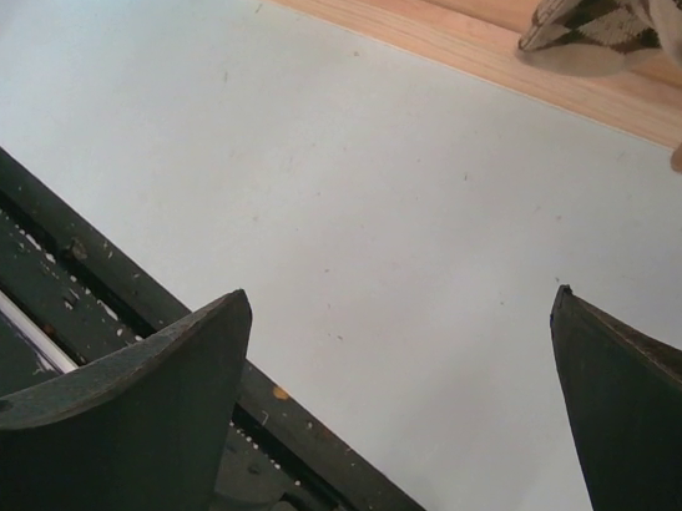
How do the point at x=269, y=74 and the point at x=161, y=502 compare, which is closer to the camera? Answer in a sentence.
The closer one is the point at x=161, y=502.
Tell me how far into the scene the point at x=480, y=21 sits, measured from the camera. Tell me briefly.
Somewhere near 0.374 m.
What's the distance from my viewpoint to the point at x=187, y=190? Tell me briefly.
0.463 m or so.
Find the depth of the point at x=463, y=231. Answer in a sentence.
It's roughly 0.397 m from the lens.
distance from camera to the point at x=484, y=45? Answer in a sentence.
The depth is 0.375 m.
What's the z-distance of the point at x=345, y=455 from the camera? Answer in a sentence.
I'd estimate 0.388 m.
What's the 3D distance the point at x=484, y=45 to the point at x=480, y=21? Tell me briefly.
Looks like 0.017 m.
